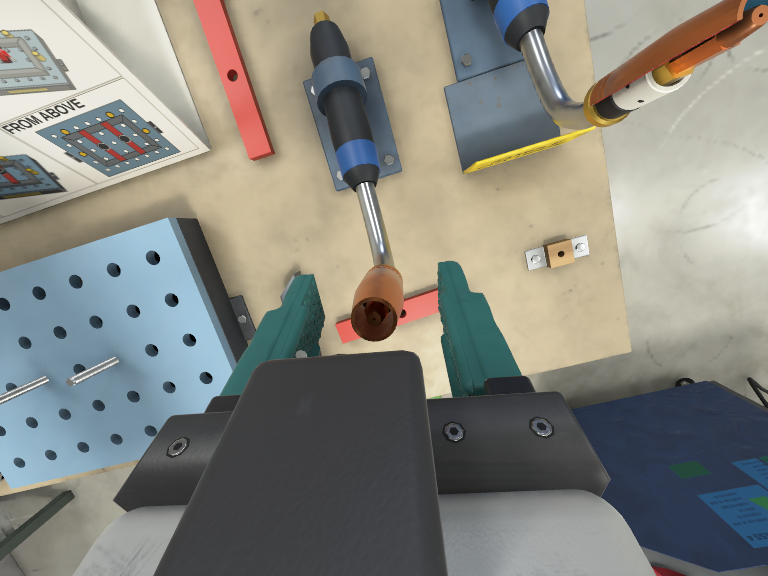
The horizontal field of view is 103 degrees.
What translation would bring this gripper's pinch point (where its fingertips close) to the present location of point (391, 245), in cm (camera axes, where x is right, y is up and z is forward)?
(1.2, 5.3, 21.3)

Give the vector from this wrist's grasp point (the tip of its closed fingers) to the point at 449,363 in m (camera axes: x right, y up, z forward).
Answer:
(0.029, -0.029, -0.035)

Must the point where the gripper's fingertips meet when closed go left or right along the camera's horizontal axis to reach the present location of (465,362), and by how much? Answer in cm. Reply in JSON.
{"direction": "right", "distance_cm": 2.8}

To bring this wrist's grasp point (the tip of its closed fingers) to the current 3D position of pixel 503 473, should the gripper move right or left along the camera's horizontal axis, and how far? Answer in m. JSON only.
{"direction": "right", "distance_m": 0.025}

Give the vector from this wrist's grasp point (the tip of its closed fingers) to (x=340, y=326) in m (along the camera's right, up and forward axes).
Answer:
(-0.052, -0.047, 0.227)

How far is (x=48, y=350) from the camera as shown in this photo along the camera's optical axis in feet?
1.214

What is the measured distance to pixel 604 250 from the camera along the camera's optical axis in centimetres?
36.0

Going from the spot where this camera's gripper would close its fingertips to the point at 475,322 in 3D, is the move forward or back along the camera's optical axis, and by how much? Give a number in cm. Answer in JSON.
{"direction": "back", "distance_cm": 5.1}

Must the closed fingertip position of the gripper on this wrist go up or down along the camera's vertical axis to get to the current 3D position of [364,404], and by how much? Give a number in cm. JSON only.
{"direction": "down", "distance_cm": 1.6}

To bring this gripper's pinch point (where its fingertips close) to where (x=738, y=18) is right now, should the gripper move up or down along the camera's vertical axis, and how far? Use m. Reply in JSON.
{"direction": "up", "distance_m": 0.093}

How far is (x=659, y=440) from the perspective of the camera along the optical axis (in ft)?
3.277

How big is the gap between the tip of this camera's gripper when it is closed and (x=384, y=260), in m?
0.089

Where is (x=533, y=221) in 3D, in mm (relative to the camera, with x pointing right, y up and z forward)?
(174, 78, 357)

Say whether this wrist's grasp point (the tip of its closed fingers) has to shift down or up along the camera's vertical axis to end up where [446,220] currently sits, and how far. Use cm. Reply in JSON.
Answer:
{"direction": "up", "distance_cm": 8.1}

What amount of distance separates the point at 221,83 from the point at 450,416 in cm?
42.4

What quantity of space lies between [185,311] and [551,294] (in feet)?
1.420

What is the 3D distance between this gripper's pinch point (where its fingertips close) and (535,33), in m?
0.243

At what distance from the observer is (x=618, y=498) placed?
865 millimetres

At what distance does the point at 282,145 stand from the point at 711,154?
1.524 metres

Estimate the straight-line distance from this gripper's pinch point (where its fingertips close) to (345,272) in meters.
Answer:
0.229
